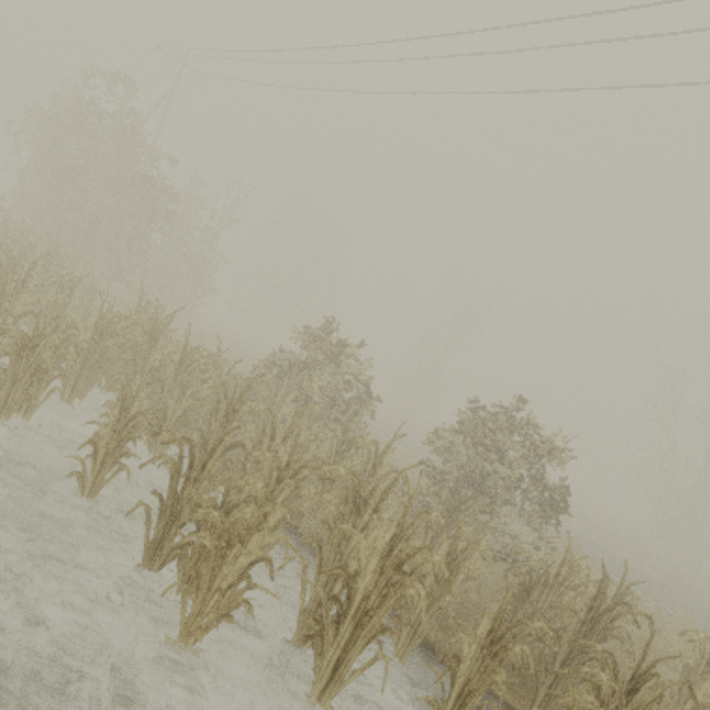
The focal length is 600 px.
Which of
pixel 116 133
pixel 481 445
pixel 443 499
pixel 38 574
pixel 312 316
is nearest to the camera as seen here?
pixel 38 574

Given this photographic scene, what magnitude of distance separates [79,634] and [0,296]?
5.37 metres

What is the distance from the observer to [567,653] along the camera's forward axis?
604 centimetres

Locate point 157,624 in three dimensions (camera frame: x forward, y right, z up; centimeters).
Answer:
(450, -160, -218)

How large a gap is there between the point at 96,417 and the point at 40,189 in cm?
2073

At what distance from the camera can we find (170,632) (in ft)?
14.8

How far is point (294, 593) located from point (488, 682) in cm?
261

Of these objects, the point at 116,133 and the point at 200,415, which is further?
the point at 116,133

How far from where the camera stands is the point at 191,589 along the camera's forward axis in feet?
16.1

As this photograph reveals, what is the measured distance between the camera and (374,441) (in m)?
6.91

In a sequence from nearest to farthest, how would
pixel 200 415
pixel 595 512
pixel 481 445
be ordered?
1. pixel 200 415
2. pixel 481 445
3. pixel 595 512

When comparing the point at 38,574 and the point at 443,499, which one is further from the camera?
the point at 443,499

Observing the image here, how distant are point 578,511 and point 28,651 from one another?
32748 millimetres

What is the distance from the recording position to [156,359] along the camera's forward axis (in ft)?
28.1

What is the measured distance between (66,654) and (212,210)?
2714 centimetres

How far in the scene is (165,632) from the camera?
447cm

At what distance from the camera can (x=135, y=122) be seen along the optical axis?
70.3 feet

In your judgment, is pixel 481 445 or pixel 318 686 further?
pixel 481 445

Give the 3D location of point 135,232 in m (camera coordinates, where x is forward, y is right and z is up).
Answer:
(20.69, -7.92, 4.34)
